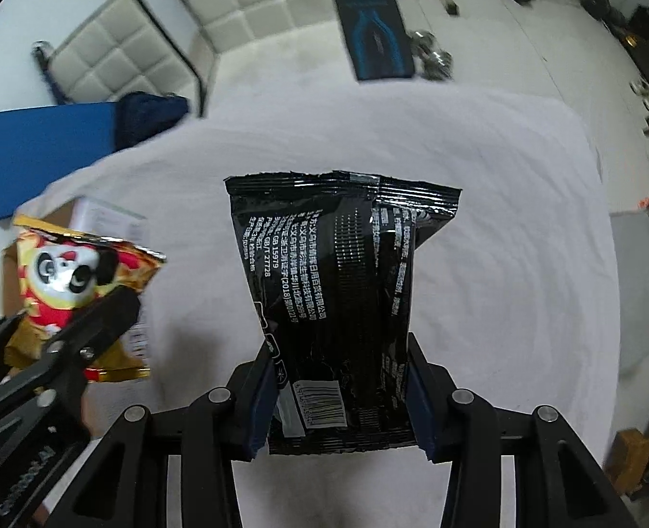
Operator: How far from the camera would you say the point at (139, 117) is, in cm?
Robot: 66.1 cm
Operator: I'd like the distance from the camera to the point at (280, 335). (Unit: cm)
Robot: 9.7 cm
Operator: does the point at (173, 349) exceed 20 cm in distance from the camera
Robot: yes
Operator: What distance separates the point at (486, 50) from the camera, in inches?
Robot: 38.5 in
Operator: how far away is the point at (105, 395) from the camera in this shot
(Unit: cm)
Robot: 30.6 cm
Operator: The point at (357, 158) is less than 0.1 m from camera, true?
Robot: no
